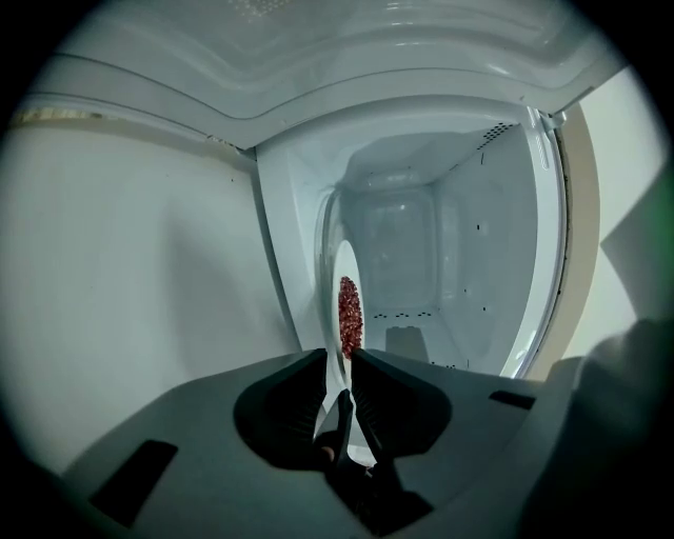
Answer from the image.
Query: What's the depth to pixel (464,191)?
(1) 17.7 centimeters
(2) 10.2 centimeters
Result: 1
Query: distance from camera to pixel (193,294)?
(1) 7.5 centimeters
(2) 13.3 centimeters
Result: 1
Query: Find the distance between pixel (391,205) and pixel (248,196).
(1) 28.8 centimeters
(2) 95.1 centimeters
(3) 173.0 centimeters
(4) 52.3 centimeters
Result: 1
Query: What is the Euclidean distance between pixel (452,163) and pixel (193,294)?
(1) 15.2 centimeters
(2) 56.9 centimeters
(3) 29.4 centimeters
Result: 3
